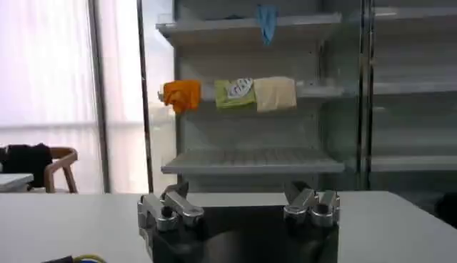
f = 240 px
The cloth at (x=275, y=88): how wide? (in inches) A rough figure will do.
about 7 inches
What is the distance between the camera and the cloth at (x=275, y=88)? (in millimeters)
about 1122 millimeters
